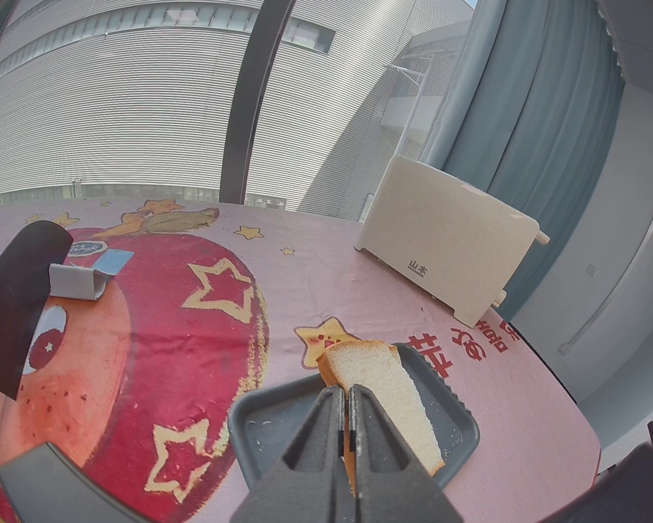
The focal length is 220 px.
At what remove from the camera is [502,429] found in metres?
0.128

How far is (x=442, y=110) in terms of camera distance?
59.6cm

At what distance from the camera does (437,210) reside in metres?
0.262

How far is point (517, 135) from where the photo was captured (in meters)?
0.601

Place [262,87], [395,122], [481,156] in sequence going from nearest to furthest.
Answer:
[262,87], [481,156], [395,122]

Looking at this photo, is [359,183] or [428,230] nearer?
[428,230]

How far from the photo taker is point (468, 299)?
0.251 m

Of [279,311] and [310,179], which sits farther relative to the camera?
[310,179]

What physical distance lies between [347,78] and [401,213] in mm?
567

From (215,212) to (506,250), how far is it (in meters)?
0.426

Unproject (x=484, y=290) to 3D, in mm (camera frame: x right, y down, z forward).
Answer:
(202, 34, 238)

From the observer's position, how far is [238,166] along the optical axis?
0.589m

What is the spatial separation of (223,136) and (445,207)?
63.4cm

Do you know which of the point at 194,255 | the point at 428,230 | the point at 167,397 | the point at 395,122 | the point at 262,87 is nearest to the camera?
the point at 167,397

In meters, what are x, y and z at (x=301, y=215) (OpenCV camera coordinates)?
(-0.050, -0.092, 0.432)

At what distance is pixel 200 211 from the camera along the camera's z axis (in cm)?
33.0

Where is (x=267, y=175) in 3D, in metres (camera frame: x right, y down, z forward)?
(-0.192, -0.278, 0.680)

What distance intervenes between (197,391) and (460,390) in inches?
8.64

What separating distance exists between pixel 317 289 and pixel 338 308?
0.034m

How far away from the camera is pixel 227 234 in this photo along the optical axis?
29.2cm

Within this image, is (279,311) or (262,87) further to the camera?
(262,87)

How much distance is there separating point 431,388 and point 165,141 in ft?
2.753

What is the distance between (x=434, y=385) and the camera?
152mm
